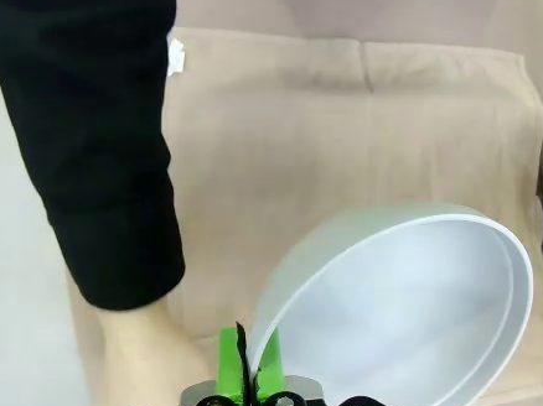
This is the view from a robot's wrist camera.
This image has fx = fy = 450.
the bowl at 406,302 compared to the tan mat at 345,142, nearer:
the bowl
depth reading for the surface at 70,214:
23.0 cm
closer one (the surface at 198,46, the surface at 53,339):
the surface at 198,46
